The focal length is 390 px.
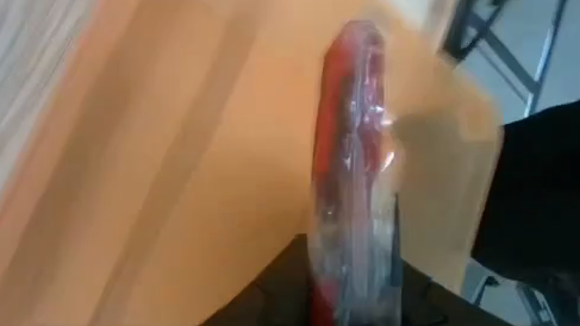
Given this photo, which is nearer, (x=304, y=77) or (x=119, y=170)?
(x=119, y=170)

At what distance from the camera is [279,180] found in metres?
0.211

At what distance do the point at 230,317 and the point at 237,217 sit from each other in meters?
0.141

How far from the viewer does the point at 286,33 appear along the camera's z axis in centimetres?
21.9

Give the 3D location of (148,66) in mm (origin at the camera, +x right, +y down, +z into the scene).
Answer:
(-64, -44, 177)

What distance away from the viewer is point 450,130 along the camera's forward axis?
20.7cm

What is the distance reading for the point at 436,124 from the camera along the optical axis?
8.32 inches

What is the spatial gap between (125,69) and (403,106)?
0.470 ft

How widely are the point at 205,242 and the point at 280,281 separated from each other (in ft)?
0.411

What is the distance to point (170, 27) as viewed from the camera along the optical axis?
0.184 metres

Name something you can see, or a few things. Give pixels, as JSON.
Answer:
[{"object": "packet", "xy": [351, 140]}]

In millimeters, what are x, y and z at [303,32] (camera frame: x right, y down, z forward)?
(8, -75, 225)

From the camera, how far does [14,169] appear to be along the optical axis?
0.157m

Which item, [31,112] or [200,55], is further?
[200,55]

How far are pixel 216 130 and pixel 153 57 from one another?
0.044 m

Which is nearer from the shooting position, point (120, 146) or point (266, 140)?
point (120, 146)

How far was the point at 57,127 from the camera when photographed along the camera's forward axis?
0.524 ft

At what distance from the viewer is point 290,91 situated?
0.709 feet
